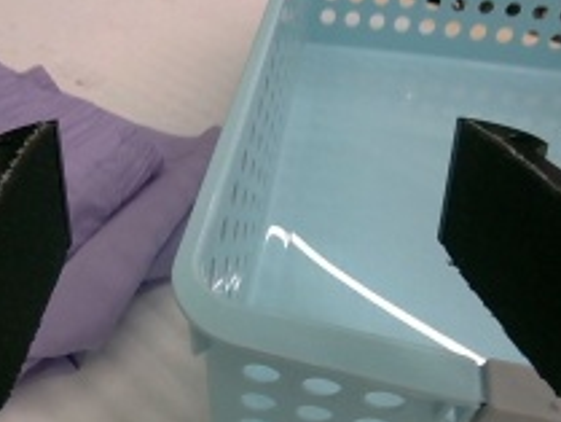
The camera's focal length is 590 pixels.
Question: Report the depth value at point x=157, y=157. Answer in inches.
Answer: 10.3

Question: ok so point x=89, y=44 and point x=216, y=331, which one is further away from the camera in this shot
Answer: point x=89, y=44

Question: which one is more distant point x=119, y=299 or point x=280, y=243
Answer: point x=280, y=243

